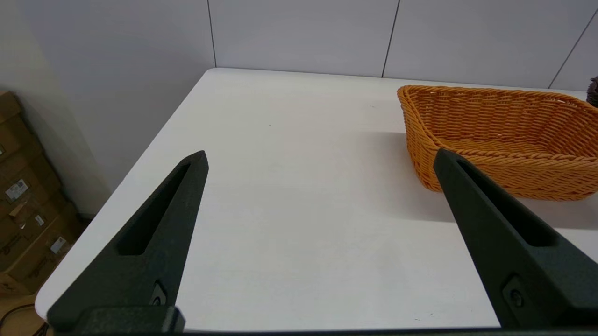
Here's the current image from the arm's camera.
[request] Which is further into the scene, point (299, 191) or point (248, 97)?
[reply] point (248, 97)
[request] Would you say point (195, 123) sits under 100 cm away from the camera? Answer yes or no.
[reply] yes
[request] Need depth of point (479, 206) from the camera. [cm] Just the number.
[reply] 9.2
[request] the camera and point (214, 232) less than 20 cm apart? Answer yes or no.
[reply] no
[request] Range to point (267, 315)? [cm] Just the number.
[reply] 27.3
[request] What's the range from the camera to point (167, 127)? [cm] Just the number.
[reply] 49.2
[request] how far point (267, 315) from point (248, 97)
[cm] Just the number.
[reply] 43.1
